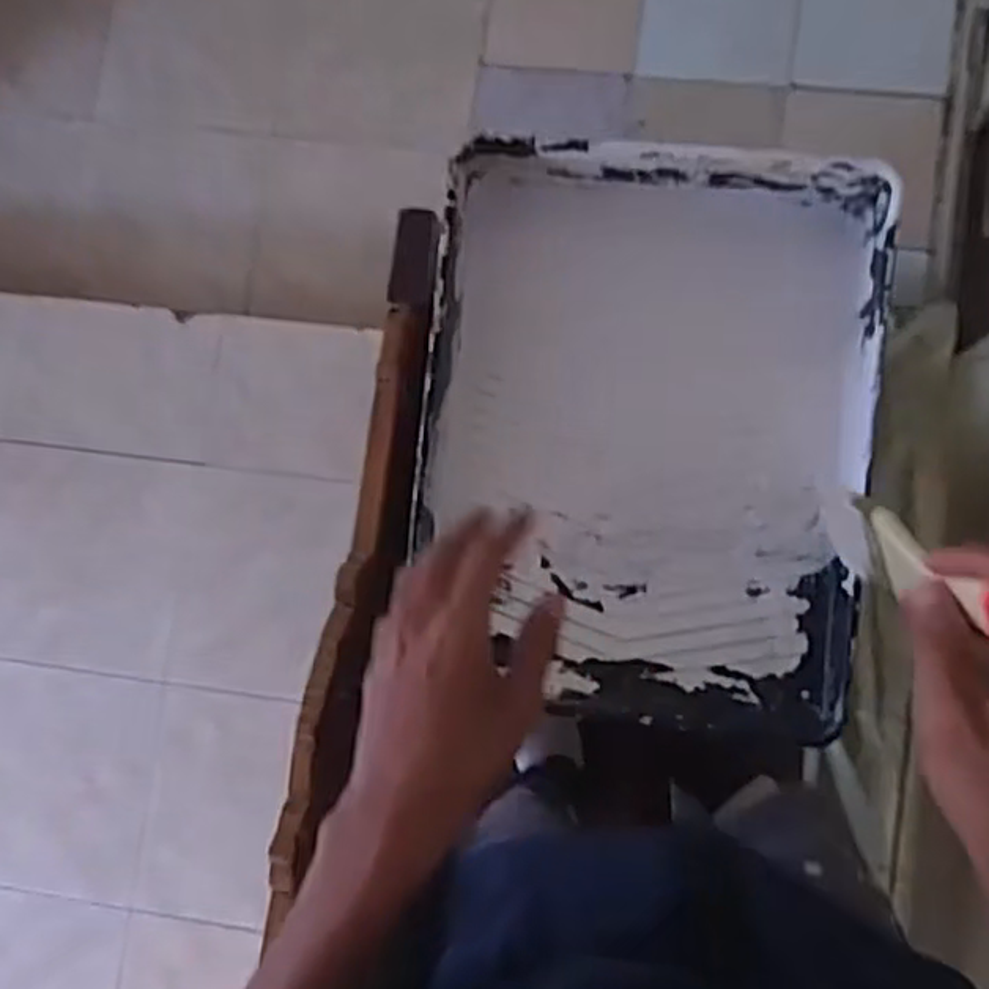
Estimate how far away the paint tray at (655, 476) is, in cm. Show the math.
Edges: (679, 146), (617, 718)
Actual size ~ 36.3 cm
Apparent size = sqrt((679 - 617)**2 + (718 - 146)**2) = 575 px
Focal length ~ 990 px
Depth = focal length * actual size / apparent size = 990 * 36.3 / 575 = 62.5 cm
